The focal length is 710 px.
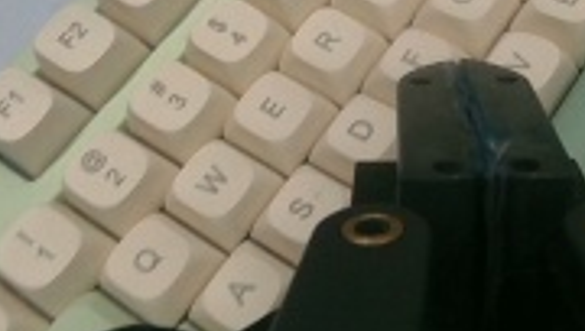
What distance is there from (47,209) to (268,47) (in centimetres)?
5.3

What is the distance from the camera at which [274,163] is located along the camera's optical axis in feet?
0.467

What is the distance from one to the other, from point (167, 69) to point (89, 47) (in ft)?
0.062

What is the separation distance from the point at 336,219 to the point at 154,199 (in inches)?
2.79

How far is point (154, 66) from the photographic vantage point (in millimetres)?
161

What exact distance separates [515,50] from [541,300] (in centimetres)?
6.7

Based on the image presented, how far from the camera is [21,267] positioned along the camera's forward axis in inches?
5.49

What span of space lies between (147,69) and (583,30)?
0.304 ft

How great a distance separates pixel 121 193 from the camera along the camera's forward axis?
5.60 inches

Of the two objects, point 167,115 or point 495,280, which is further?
point 167,115

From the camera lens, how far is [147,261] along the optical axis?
0.136m

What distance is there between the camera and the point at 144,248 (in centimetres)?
13.8

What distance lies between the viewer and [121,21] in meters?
0.164

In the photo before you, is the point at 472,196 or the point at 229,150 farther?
the point at 229,150

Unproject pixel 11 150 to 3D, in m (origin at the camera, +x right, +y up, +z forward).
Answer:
(-0.055, 0.003, 0.154)

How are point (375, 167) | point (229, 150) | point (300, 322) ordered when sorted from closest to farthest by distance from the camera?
point (300, 322) < point (375, 167) < point (229, 150)

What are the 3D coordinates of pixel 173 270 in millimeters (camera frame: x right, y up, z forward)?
(-21, -19, 135)

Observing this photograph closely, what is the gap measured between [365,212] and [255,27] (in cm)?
8.0

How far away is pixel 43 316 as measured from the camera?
5.54 inches

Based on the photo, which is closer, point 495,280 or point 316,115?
point 495,280

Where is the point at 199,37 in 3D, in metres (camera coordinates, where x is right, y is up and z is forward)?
(-0.018, 0.027, 0.153)

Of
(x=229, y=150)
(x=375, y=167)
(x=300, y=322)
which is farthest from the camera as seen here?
(x=229, y=150)

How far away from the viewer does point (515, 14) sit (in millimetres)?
146
